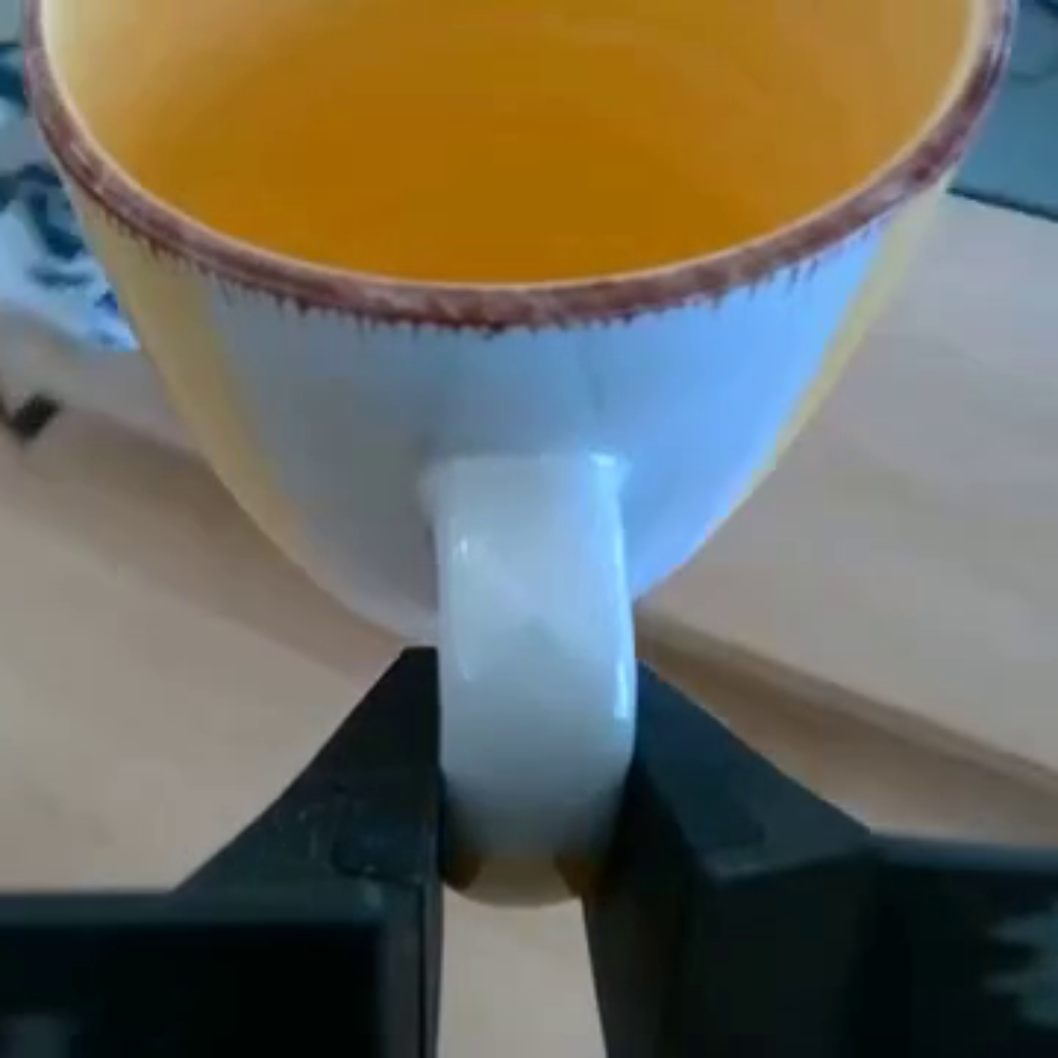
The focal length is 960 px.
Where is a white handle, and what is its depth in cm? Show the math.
Location: (527, 509)
Endpoints: (524, 457), (547, 900)
Span in the image = sqrt((547 - 524)^2 + (900 - 457)^2) = 444 px
Actual span ≈ 3.8 cm
Distance = focal length * actual span / span in the image = 960 * 3.8 / 444 = 8.2 cm
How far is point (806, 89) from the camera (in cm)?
10.4
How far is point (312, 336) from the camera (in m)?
0.072
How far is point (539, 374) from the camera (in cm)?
7.2
